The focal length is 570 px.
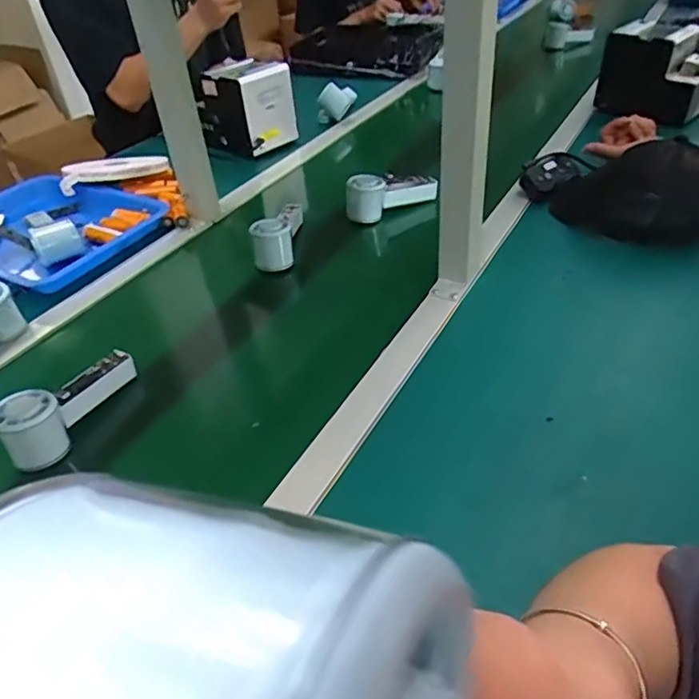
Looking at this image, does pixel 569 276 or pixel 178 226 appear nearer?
pixel 569 276

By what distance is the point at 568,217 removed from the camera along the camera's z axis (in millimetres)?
834

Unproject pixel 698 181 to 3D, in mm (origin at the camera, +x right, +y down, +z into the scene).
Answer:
(485, -234, 790)

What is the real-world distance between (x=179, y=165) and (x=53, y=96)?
77.11 inches

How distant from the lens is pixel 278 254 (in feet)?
2.53

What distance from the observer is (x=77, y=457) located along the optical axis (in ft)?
1.91

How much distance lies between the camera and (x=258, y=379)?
1.18 metres

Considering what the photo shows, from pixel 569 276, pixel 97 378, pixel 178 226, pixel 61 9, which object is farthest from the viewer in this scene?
pixel 61 9

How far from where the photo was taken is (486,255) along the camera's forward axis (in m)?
0.74

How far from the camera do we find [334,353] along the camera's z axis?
1121mm

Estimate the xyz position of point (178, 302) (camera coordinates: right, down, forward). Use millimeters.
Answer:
(-312, -86, 1041)

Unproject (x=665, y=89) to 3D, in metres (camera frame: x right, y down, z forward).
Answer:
(0.596, -0.492, 1.076)

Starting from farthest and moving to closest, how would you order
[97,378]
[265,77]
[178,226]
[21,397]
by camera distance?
[265,77], [178,226], [97,378], [21,397]

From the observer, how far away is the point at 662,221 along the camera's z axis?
774 millimetres

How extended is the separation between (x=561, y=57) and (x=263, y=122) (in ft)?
3.12

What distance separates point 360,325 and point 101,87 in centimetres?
79.4

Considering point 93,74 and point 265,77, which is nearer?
point 265,77

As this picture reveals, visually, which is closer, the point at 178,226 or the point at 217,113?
the point at 178,226

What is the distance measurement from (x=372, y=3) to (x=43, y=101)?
4.528 feet

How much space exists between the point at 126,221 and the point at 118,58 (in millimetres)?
522

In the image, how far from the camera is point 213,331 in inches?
42.81

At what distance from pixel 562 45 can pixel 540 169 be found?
82.5cm

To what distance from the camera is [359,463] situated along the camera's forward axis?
1.10 meters
